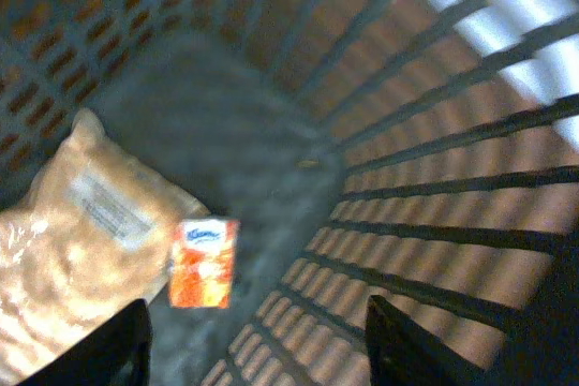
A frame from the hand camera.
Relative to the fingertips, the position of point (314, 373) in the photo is lower.
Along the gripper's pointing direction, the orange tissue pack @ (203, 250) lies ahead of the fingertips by 163 mm.
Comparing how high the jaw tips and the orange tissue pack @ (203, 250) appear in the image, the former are lower.
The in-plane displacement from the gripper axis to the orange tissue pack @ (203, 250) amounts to 46 mm to the left and 94 mm down.
